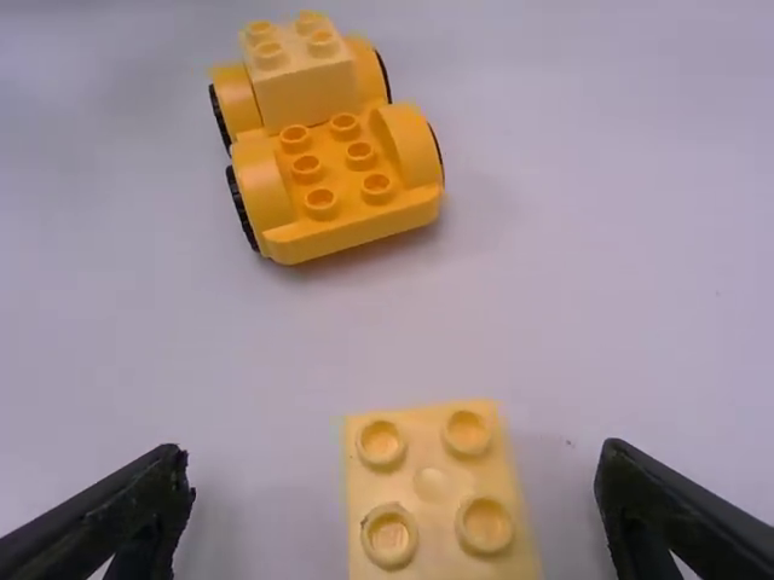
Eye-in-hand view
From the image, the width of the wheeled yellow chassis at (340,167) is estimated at 5 centimetres.
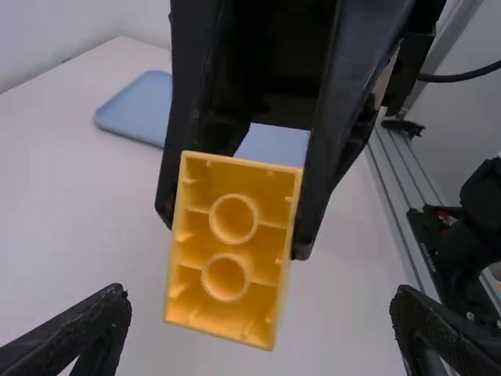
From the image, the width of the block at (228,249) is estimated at 3 centimetres.
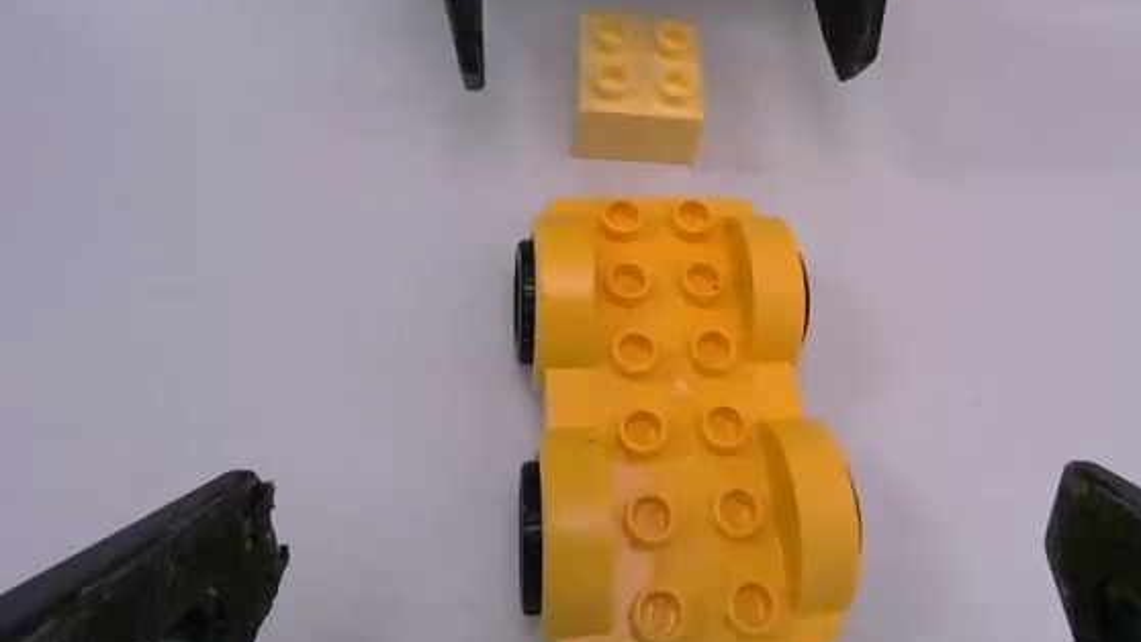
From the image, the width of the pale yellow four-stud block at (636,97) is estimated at 3 centimetres.
